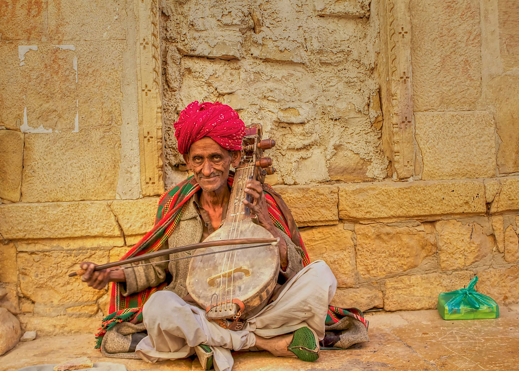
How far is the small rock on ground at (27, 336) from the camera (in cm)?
302.7
